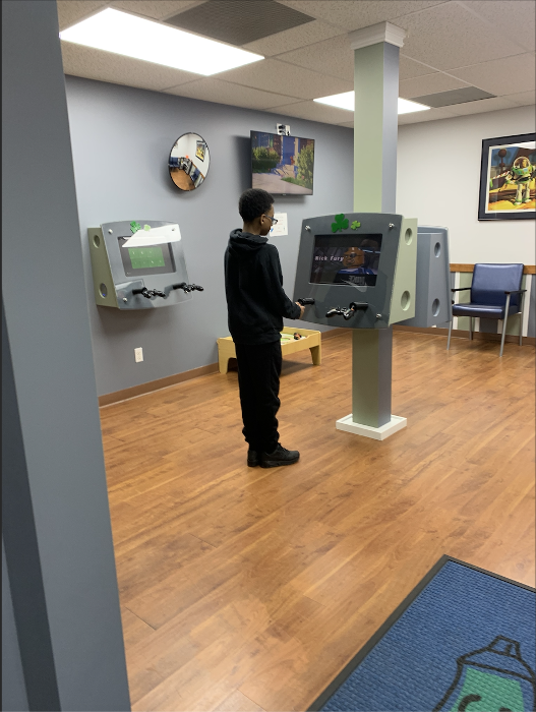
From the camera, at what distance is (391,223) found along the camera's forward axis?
215cm

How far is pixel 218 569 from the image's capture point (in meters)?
1.68

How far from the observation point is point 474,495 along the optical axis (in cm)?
204

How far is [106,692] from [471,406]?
96.8 inches

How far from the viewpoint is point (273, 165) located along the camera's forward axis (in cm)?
401

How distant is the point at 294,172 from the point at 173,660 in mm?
3638

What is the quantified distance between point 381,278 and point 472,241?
2820mm

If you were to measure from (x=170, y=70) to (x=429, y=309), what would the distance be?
185 cm

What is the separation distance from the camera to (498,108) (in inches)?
134

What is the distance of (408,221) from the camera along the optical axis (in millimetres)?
2186

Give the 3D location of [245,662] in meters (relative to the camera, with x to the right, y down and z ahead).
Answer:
(-0.05, 0.74, 1.31)

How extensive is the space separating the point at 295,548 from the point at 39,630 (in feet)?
3.70

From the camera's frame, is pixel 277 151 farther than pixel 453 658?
Yes

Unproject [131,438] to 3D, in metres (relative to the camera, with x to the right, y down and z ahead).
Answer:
(-0.69, 0.42, 2.75)

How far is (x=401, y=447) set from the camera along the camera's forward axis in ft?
8.27

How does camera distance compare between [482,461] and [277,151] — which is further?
[277,151]

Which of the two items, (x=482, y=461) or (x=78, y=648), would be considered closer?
(x=78, y=648)

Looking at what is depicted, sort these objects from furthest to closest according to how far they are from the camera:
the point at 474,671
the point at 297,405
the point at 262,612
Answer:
the point at 297,405 > the point at 262,612 > the point at 474,671

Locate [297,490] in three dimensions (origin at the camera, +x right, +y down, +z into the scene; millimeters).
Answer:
(117, 537, 2152)

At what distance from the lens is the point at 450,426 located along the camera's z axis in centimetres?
268

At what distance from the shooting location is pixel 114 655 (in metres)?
0.85

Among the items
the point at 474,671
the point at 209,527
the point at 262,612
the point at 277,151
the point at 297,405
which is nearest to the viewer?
the point at 474,671

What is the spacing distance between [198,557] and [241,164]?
9.67 ft
